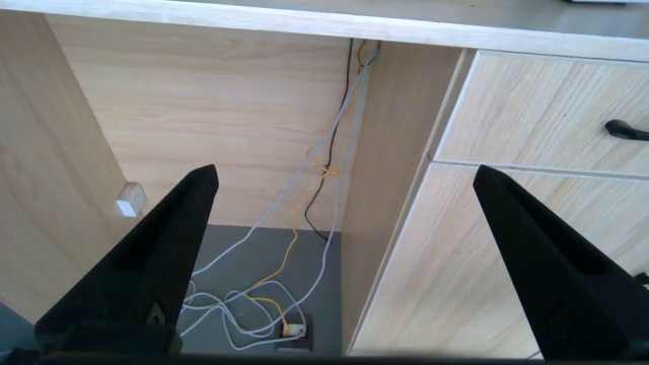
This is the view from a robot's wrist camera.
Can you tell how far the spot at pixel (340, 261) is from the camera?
Roughly 1.254 m

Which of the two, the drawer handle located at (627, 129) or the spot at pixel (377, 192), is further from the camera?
The spot at pixel (377, 192)

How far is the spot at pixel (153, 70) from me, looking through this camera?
Roughly 0.879 m

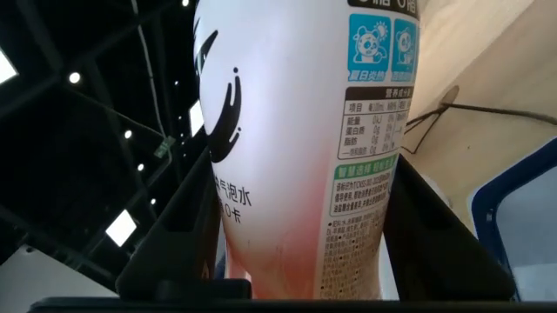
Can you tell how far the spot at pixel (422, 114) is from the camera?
Roughly 0.488 m

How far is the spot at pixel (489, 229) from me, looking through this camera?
Roughly 0.286 m

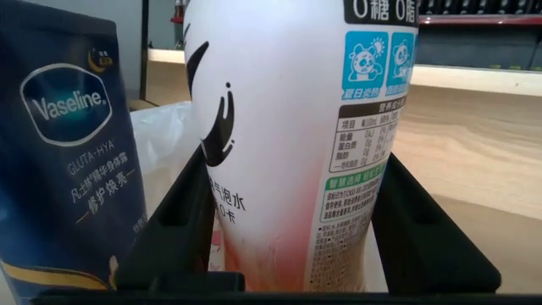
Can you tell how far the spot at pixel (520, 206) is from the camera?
Roughly 0.334 m

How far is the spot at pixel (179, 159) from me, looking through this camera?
Roughly 0.220 m

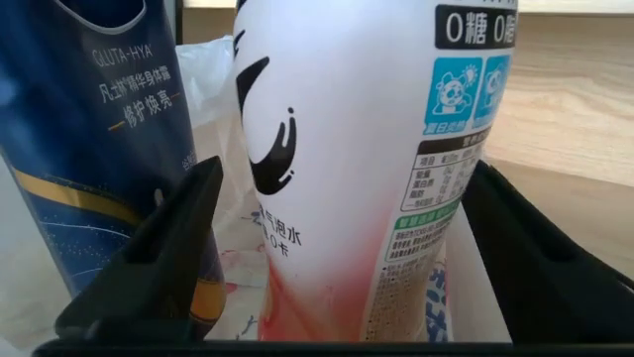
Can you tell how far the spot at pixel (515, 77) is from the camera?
Roughly 0.334 m

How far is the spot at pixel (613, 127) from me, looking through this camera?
Roughly 0.309 m

